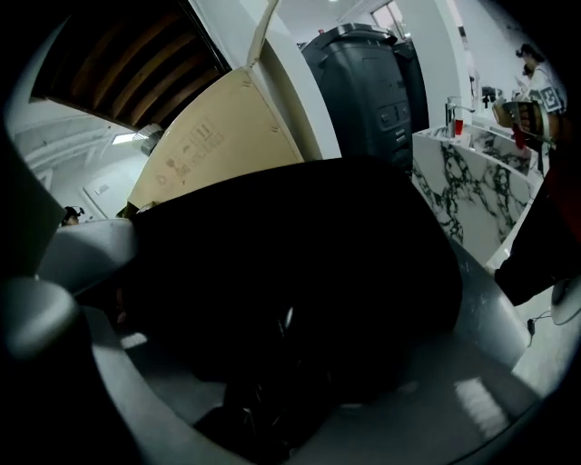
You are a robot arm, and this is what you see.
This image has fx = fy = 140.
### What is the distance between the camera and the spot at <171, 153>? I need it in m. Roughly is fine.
Estimated at 0.25 m.

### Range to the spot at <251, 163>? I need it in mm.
About 334 mm.

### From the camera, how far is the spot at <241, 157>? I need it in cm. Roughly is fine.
32 cm or so.

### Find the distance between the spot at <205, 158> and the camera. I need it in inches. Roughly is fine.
Roughly 11 in.

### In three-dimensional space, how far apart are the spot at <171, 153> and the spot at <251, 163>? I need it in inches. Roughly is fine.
Estimated: 8 in.

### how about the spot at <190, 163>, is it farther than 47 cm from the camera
No.

